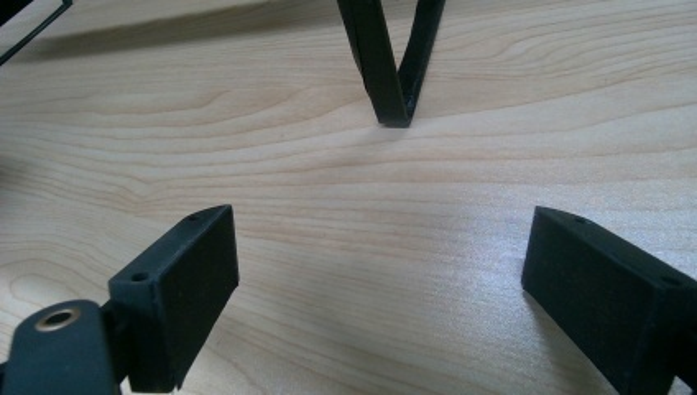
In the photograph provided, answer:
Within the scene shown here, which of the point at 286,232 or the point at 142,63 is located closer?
the point at 286,232

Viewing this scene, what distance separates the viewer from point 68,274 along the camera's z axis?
234 mm

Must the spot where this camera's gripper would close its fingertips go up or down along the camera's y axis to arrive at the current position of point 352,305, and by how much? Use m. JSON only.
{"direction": "down", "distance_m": 0.042}

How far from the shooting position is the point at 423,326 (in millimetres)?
154

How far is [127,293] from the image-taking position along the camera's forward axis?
2.57 inches

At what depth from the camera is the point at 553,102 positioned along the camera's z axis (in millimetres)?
194

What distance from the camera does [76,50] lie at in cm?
43.3

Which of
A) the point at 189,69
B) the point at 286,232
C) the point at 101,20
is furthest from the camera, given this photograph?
the point at 101,20

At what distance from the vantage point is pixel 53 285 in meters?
0.233

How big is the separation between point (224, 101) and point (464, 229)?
214 millimetres

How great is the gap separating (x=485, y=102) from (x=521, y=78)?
27 mm

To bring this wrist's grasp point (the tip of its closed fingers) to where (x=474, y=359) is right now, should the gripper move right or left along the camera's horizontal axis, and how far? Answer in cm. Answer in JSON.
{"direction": "right", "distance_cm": 4.2}

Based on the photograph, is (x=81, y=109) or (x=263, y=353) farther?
(x=81, y=109)

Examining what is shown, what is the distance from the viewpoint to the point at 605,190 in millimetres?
161

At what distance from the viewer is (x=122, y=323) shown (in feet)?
0.219

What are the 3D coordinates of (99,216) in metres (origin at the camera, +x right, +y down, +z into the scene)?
(-0.179, 0.013, 0.256)

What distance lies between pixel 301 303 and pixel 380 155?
3.72 inches

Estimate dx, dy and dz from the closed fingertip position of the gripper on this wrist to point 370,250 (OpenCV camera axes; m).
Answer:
(0.003, 0.018, 0.068)

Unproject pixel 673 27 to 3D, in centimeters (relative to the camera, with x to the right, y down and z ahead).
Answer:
(18.2, -9.5, 19.8)

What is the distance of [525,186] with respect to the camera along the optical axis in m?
0.174

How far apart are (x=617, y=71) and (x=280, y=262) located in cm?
21.1

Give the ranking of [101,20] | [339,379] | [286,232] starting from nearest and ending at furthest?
[339,379] → [286,232] → [101,20]

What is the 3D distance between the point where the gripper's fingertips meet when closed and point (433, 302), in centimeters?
6.6

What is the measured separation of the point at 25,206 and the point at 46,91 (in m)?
0.180

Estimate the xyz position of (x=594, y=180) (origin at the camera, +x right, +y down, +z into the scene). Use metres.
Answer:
(0.115, -0.009, 0.165)

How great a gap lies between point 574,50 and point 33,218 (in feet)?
1.311

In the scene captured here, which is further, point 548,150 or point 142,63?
point 142,63
